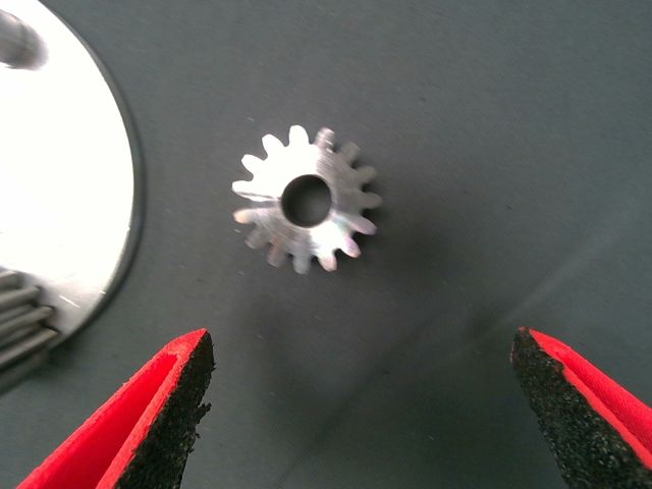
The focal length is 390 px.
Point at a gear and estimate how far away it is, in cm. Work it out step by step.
Position in the image: (292, 162)
Edges: (302, 129), (311, 260)
Apparent span = √((311 - 302)² + (260 - 129)²) = 131 px
Real span ≈ 3.6 cm
Depth = focal length × real span / apparent span = 390 × 3.6 / 131 = 10.7 cm
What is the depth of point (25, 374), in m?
0.124
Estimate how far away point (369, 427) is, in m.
0.146
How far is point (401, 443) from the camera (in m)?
0.147
